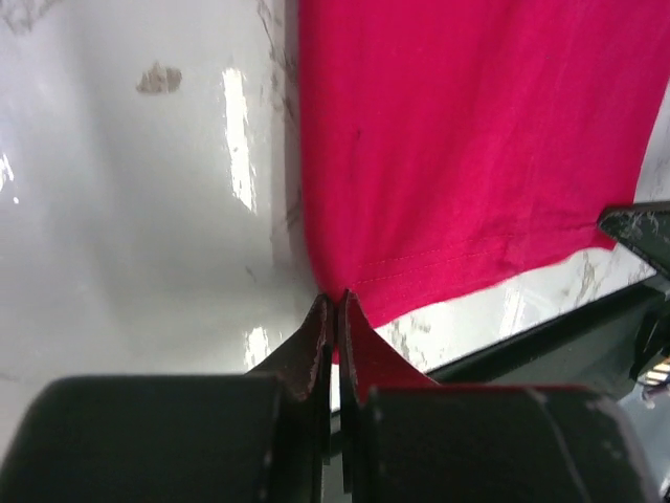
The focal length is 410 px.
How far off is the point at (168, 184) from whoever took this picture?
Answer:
Seen from the camera, the point at (168, 184) lies at a depth of 0.112 meters.
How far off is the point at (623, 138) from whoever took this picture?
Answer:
Seen from the camera, the point at (623, 138) lies at a depth of 0.212 meters.
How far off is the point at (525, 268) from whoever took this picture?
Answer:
Seen from the camera, the point at (525, 268) lies at a depth of 0.215 meters.
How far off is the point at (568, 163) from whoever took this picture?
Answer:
Seen from the camera, the point at (568, 163) lies at a depth of 0.198 meters.
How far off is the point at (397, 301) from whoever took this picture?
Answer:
Seen from the camera, the point at (397, 301) lies at a depth of 0.169 meters.
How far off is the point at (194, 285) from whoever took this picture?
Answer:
Seen from the camera, the point at (194, 285) lies at a depth of 0.128 meters.
